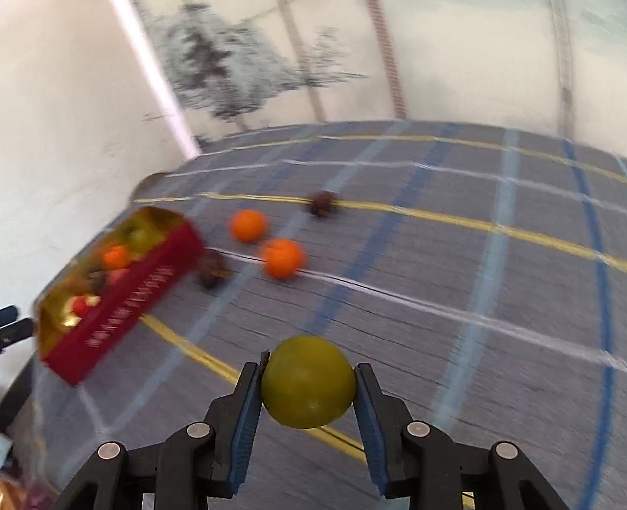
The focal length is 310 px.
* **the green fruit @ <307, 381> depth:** 92 millimeters
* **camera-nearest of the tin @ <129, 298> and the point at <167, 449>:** The point at <167, 449>
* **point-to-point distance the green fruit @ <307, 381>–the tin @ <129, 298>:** 263 millimeters
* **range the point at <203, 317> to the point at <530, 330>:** 262 millimeters
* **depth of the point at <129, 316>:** 277 millimeters
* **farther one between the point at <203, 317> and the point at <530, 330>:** The point at <203, 317>
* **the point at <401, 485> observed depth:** 56 millimeters
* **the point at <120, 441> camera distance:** 169 millimeters
